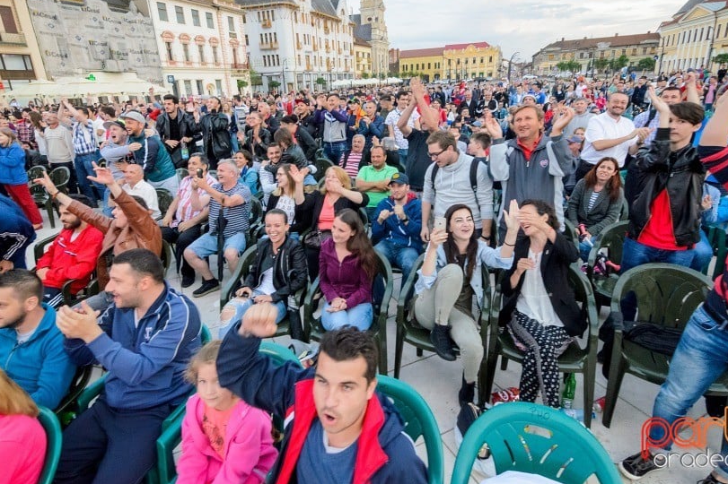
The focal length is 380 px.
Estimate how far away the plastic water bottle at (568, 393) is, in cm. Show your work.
Opposite edges: (570, 373), (567, 408)
True span: about 25.2 cm
Span in pixels = sqrt((570 - 567)^2 + (408 - 373)^2) = 35 px
Distance from the camera = focal length * true span / span in pixels = 380 * 25.2 / 35 = 273.6 cm
